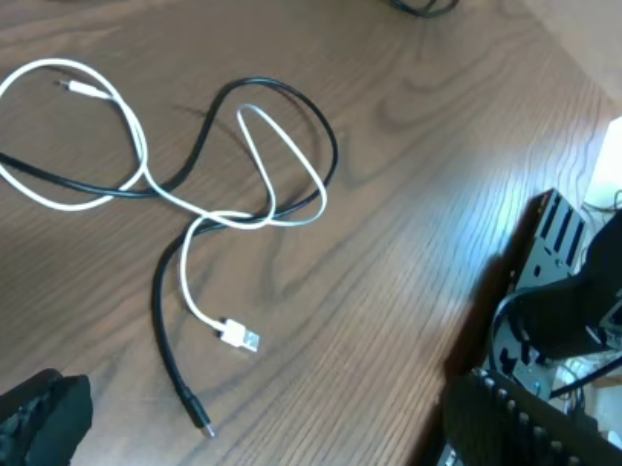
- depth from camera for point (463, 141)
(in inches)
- 22.2 in
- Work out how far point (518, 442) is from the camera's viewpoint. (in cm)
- 8.1 cm
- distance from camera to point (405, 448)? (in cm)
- 36.5 cm
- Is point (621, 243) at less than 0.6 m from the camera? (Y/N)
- Y
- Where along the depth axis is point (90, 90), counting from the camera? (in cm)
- 33.4 cm
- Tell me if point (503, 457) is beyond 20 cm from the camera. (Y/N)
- N
